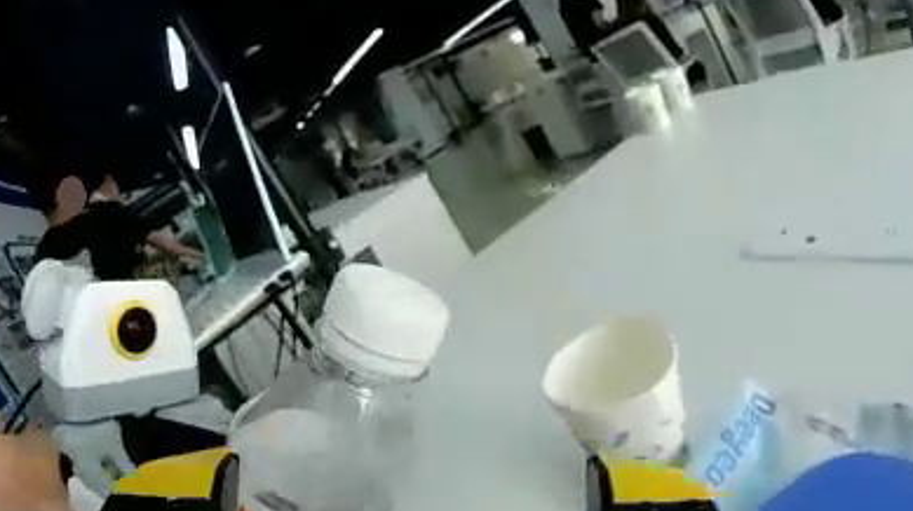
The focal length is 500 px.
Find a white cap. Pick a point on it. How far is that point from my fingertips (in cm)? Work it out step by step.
Where the fingertips would meet: at (447, 444), depth ≈ 12.8 cm
White cap: at (386, 322), depth ≈ 11.8 cm
Ahead = object depth - fingertip depth = 11.8 - 12.8 = -1.0 cm
Right of the fingertips ≈ -1.6 cm
Down from the fingertips ≈ -3.6 cm
Distance = √(ahead² + right² + down²) = √((-1.0)² + (-1.6)² + (-3.6)²) = 4.1 cm
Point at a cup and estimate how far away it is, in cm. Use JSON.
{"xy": [613, 380], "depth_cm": 24.4}
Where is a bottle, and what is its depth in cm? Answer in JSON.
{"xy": [322, 444], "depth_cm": 11.9}
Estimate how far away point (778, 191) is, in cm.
39.9
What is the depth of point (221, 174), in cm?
76.2
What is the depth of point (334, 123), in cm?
497.9
